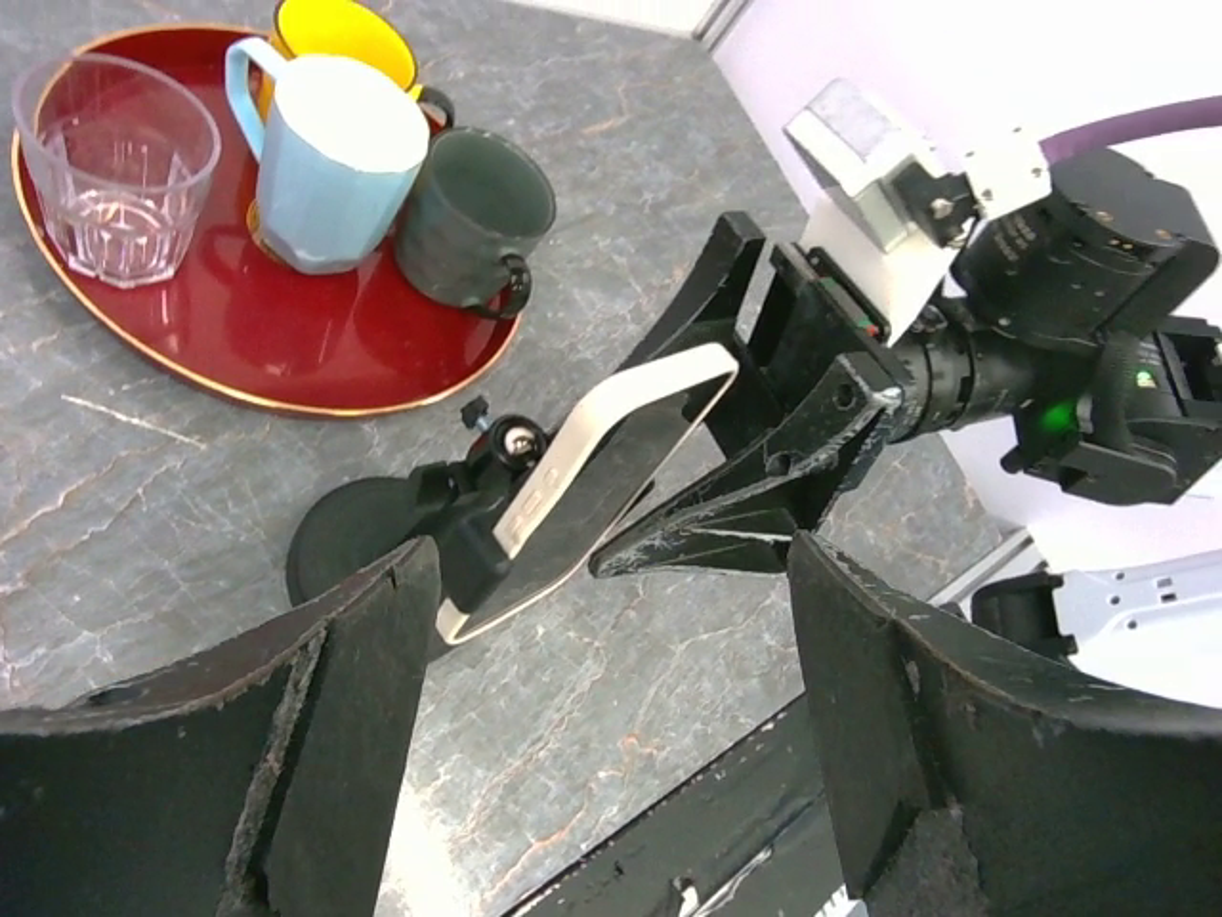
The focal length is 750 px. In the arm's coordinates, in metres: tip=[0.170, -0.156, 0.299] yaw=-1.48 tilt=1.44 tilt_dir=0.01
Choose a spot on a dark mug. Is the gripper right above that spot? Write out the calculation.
Dark mug: at (482, 201)
Going straight down, the gripper lands at: (310, 760)
Offset right in the image ≈ 0.029 m
Offset up in the image ≈ 0.359 m
Image right, in the arm's axes = (cos(yaw), sin(yaw)) = (cos(-1.48), sin(-1.48)) = (0.091, -0.996)
Image up, in the arm's axes = (-sin(yaw), cos(yaw)) = (0.996, 0.091)
Move = offset right · image right + offset up · image up = 0.029 · (0.091, -0.996) + 0.359 · (0.996, 0.091) = (0.360, 0.004) m
Target = tip + move = (0.170, -0.156) + (0.360, 0.004) = (0.530, -0.152) m
Distance to move = √(0.360² + 0.004²) = 0.360 m
Lined up (within 0.02 m)? 0.360 ≥ 0.02, so no
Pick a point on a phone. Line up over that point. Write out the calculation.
Phone: at (638, 415)
Going straight down, the gripper lands at: (310, 760)
Offset right in the image ≈ 0.029 m
Offset up in the image ≈ 0.065 m
Image right, in the arm's axes = (cos(yaw), sin(yaw)) = (cos(-1.48), sin(-1.48)) = (0.091, -0.996)
Image up, in the arm's axes = (-sin(yaw), cos(yaw)) = (0.996, 0.091)
Move = offset right · image right + offset up · image up = 0.029 · (0.091, -0.996) + 0.065 · (0.996, 0.091) = (0.067, -0.023) m
Target = tip + move = (0.170, -0.156) + (0.067, -0.023) = (0.237, -0.179) m
Distance to move = √(0.067² + (-0.023)²) = 0.071 m
Lined up to begin with (within 0.02 m)? 0.071 ≥ 0.02, so no
